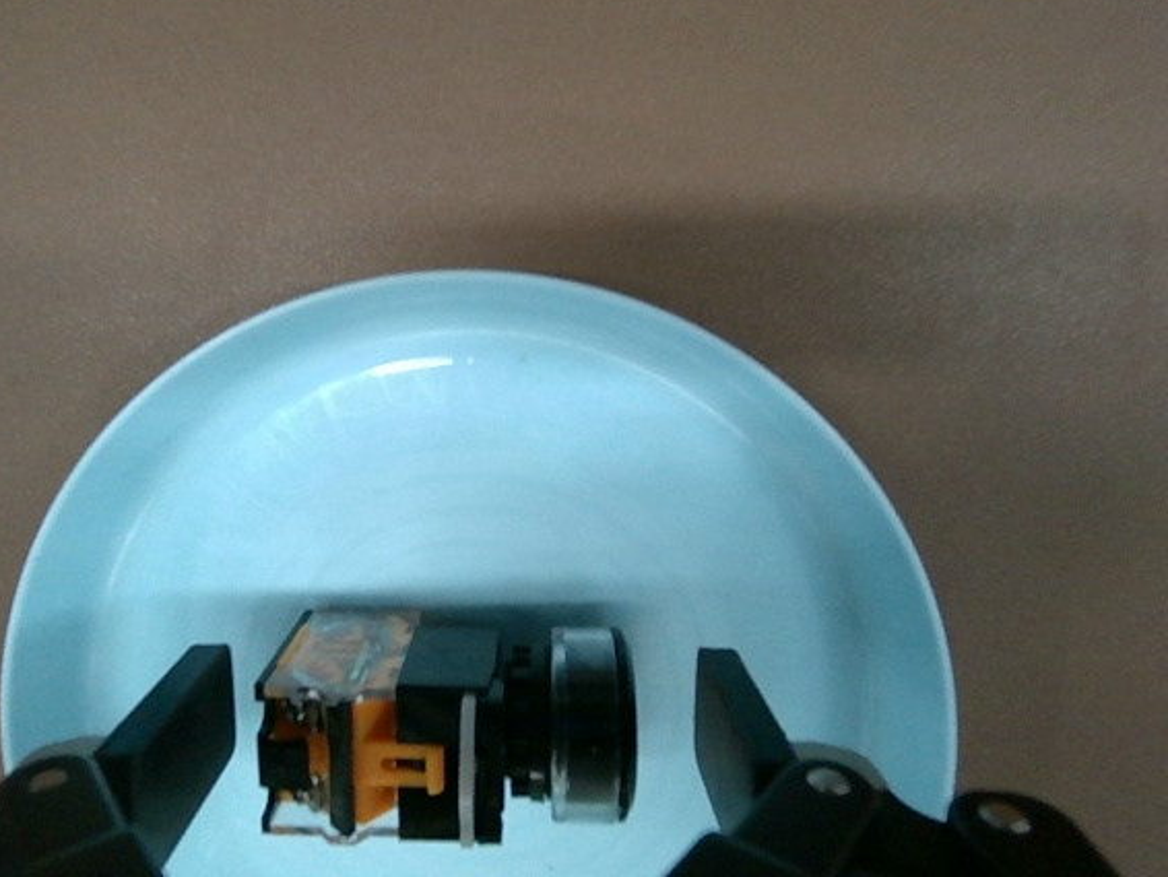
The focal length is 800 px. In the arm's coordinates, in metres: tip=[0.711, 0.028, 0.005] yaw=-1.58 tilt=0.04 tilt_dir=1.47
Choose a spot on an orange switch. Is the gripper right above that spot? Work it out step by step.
Orange switch: at (436, 725)
Spot straight below the gripper: (464, 692)
Gap right in the picture ≈ -0.002 m
Gap up in the picture ≈ 0.007 m (as if seen from straight overhead; perspective puts the point's pixel below the landing spot)
Picture right, in the arm's axes = (cos(yaw), sin(yaw)) = (cos(-1.58), sin(-1.58)) = (-0.009, -1.000)
Picture up, in the arm's axes = (-sin(yaw), cos(yaw)) = (1.000, -0.009)
Move = gap right × picture right + gap up × picture up = -0.002 × (-0.009, -1.000) + 0.007 × (1.000, -0.009) = (0.007, 0.002) m
Goal = tip + move = (0.711, 0.028) + (0.007, 0.002) = (0.718, 0.030) m
Length of the move = √(0.007² + 0.002²) = 0.007 m
Lined up (within 0.02 m)? 0.007 < 0.02, so yes
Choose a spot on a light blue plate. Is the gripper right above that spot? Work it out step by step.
Light blue plate: at (467, 401)
Spot straight below the gripper: (464, 692)
Gap right in the picture ≈ 0.002 m
Gap up in the picture ≈ 0.060 m
Picture right, in the arm's axes = (cos(yaw), sin(yaw)) = (cos(-1.58), sin(-1.58)) = (-0.009, -1.000)
Picture up, in the arm's axes = (-sin(yaw), cos(yaw)) = (1.000, -0.009)
Move = gap right × picture right + gap up × picture up = 0.002 × (-0.009, -1.000) + 0.060 × (1.000, -0.009) = (0.060, -0.003) m
Goal = tip + move = (0.711, 0.028) + (0.060, -0.003) = (0.771, 0.025) m
Length of the move = √(0.060² + (-0.003)²) = 0.060 m
Lined up (within 0.02 m)? 0.060 ≥ 0.02, so no
